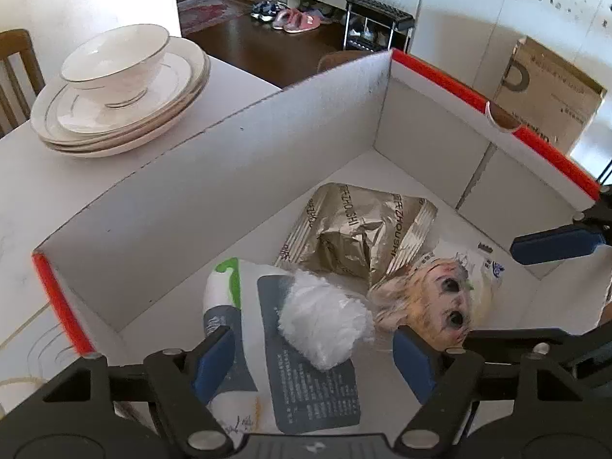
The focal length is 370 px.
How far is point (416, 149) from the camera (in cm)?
29.5
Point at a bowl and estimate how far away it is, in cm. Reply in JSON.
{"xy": [109, 61], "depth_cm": 28.5}
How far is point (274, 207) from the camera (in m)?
0.277
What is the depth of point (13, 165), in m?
0.306
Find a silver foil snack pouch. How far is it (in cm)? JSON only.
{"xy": [348, 230], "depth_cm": 22.8}
